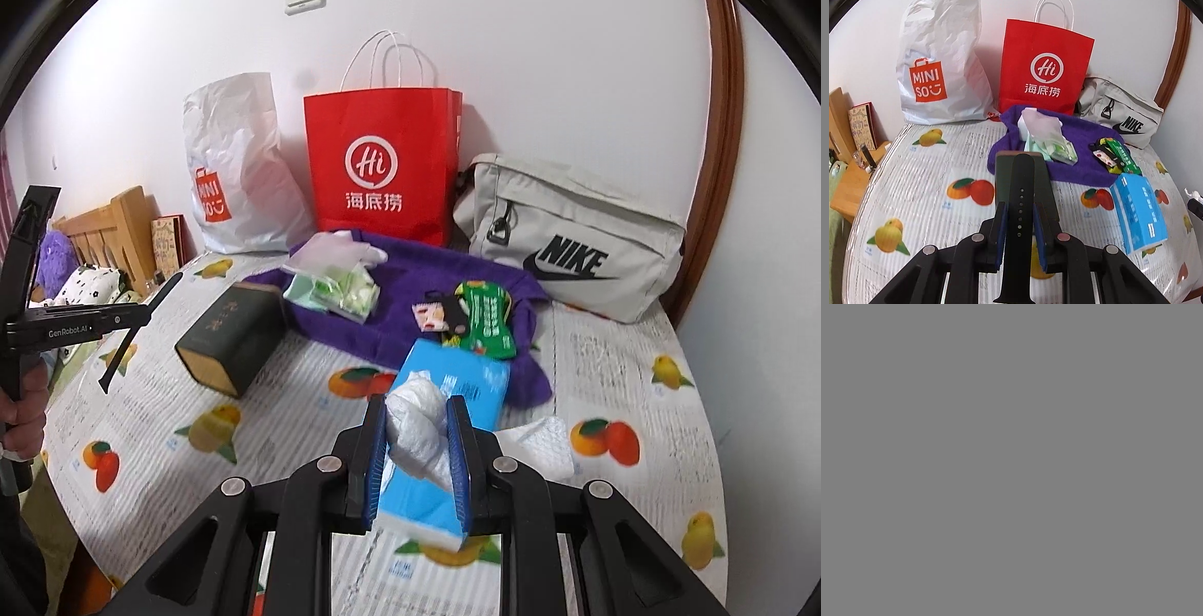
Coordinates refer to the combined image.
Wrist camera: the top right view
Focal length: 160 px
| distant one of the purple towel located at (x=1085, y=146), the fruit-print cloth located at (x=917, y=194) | the purple towel |
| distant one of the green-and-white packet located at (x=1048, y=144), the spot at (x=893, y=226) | the green-and-white packet located at (x=1048, y=144) |
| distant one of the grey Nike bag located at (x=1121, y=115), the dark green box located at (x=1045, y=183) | the grey Nike bag |
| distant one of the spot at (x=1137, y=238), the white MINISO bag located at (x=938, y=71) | the white MINISO bag located at (x=938, y=71) |
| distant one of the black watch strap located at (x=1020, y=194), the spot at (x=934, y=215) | the spot at (x=934, y=215) |
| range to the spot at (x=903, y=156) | 12in |
